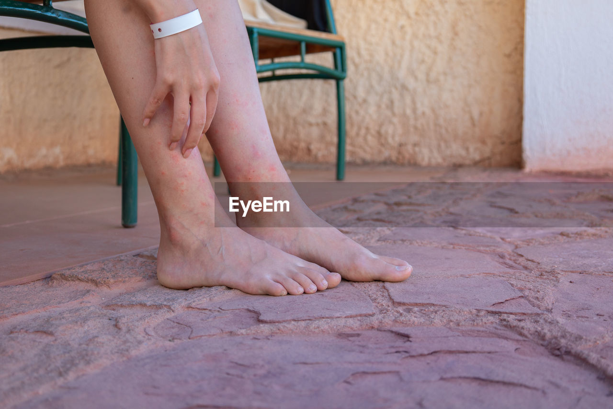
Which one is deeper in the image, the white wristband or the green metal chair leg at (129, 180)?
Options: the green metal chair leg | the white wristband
the green metal chair leg
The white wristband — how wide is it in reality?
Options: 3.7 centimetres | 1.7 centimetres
1.7 centimetres
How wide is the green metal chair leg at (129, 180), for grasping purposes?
2.6 centimetres
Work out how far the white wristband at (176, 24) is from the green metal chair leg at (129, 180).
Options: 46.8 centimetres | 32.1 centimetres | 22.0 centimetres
46.8 centimetres
